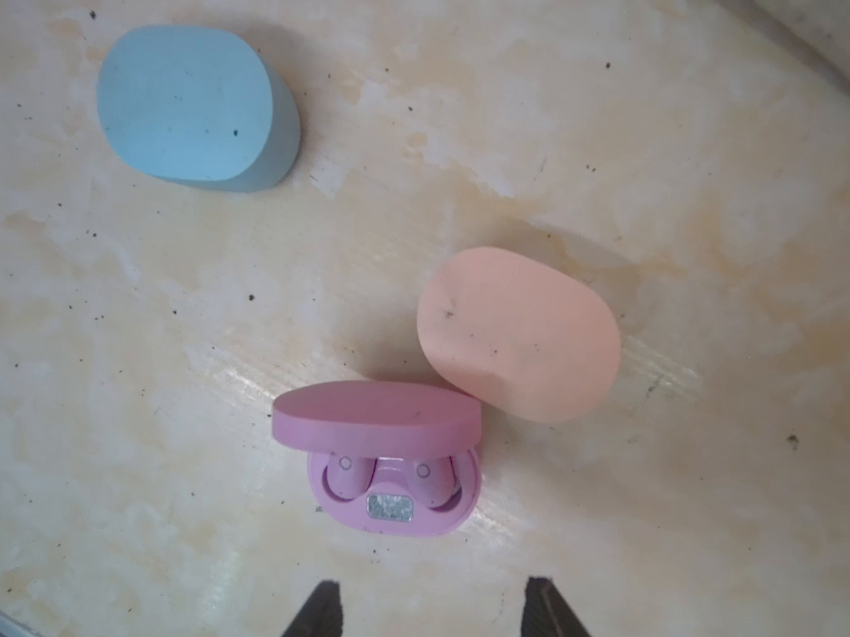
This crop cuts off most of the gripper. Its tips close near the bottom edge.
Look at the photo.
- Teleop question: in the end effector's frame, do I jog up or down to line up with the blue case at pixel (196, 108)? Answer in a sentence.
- In the end effector's frame, the vertical direction toward the blue case at pixel (196, 108) is up.
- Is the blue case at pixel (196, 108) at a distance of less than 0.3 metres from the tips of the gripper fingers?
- Yep.
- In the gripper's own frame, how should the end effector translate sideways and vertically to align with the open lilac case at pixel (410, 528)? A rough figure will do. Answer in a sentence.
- The sideways and vertical offset from the gripper's axis to the open lilac case at pixel (410, 528) is 0.01 metres to the left and 0.02 metres down.
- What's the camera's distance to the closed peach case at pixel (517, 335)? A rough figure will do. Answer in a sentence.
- The closed peach case at pixel (517, 335) sits about 0.12 metres away.
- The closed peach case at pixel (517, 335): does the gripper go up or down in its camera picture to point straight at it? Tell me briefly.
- Up, toward the closed peach case at pixel (517, 335).
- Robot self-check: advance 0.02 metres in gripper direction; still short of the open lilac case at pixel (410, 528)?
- Yep.
